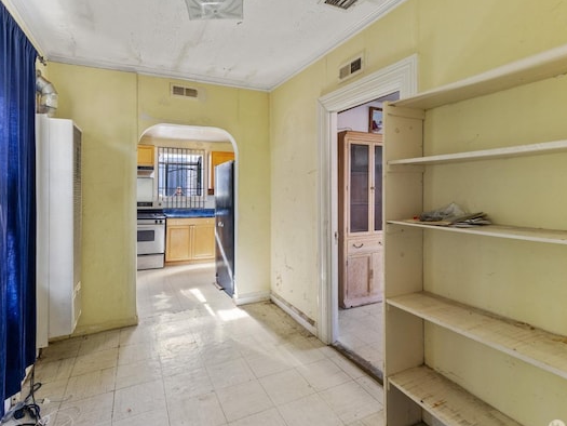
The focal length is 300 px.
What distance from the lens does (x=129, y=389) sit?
7.18 ft

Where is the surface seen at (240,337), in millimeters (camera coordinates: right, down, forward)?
(-431, 1228, 2967)

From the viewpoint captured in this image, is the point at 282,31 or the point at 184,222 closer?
the point at 282,31

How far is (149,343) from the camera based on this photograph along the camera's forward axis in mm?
2848

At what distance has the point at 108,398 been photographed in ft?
6.86

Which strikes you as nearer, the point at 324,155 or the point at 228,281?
the point at 324,155

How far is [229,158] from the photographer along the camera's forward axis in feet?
22.3

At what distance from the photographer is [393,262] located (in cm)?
180

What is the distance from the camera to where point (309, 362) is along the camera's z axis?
2570mm

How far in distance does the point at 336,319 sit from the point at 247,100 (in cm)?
275

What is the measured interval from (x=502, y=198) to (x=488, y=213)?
0.10 metres

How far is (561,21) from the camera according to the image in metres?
1.32

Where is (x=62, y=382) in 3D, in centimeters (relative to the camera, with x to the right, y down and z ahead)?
(-169, 128, 225)

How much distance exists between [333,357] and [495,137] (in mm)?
2081

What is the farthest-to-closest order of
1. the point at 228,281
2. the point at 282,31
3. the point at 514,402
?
the point at 228,281, the point at 282,31, the point at 514,402

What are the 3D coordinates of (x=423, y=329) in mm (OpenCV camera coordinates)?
(877, 725, 1915)

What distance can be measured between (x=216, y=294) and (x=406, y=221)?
3.16m

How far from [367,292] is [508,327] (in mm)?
2420

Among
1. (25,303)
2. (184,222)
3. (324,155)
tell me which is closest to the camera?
(25,303)

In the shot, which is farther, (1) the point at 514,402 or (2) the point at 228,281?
(2) the point at 228,281

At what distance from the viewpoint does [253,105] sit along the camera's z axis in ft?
12.3

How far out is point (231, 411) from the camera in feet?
6.53

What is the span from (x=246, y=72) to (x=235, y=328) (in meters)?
2.77
